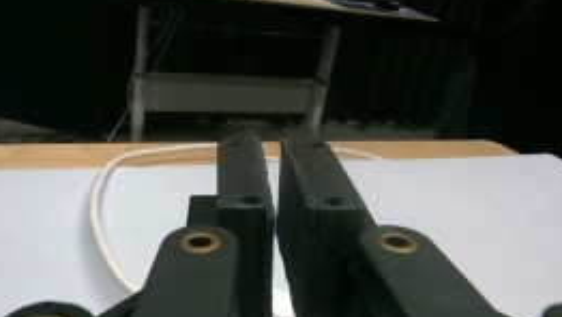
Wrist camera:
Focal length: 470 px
Check which of the surface at (179, 20) and the surface at (374, 285) is farther from the camera.

surface at (179, 20)

how much farther is the surface at (344, 84) compared to the surface at (121, 54)
(in m) Number only.

0.76

Does the surface at (410, 65) lie beyond 1 meter of the camera? Return a boolean.

True

